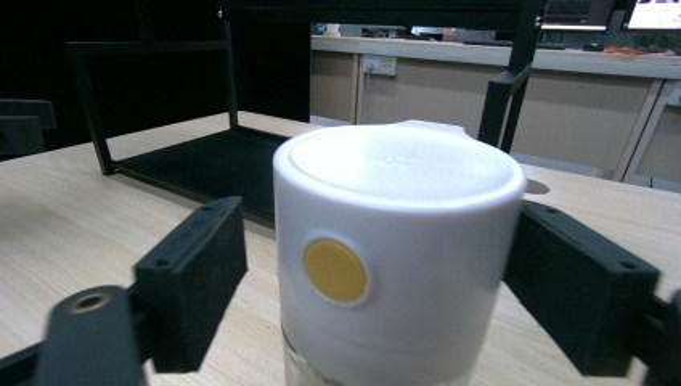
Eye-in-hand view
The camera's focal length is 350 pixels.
**Which is farther out, the white lid seen at [397, 234] or the point at [506, 52]? Reply in plain English.**
Of the white lid seen at [397, 234] and the point at [506, 52], the one farther from the camera is the point at [506, 52].

**Measured from the camera, is the point at [302, 317] farther than the point at [254, 86]? Return a boolean.**
false

**Is the point at [199, 299] more in the foreground than the point at [428, 97]? Return a boolean.**
true

**How far off is the point at [57, 211] from whoever took this picture? Roughly is fine. Reply in plain English.**
The point at [57, 211] sits 12 in from the camera.

**how far the point at [302, 317] from the point at [506, 52]
Roughly is fine. Reply in plain English.**
In the real scene, the point at [302, 317] and the point at [506, 52] are separated by 61 in, point to point.

**For the log: distance between the point at [428, 97] and the point at [199, 299]? Roughly is fine. Reply in plain English.**
As the crow flies, the point at [428, 97] to the point at [199, 299] is 62 in.

